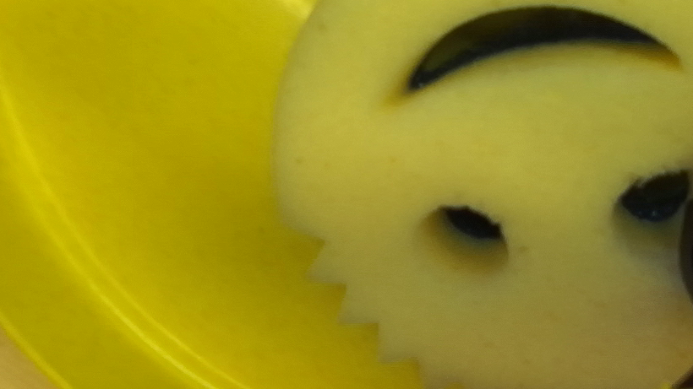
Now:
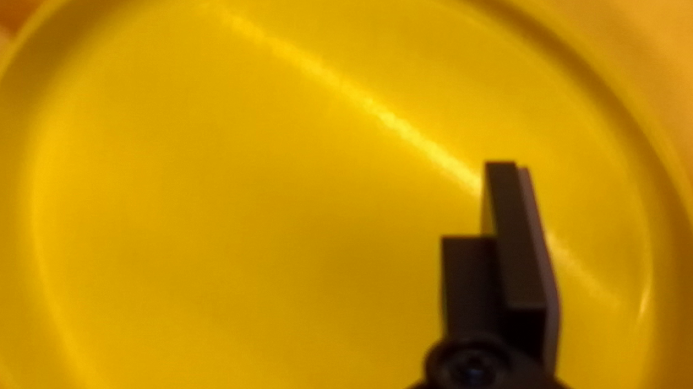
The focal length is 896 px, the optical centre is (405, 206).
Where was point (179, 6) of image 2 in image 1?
out of view
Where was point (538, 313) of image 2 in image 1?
on the gripper
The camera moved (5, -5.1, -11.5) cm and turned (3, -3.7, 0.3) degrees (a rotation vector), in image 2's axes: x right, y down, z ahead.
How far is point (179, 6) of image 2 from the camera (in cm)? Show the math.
Match in image 1: out of view, so can't triangulate
Depth ~ 28.5 cm
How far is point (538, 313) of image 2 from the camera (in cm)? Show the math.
Match in image 1: it moves with the camera, so can't triangulate
Depth ~ 10.7 cm
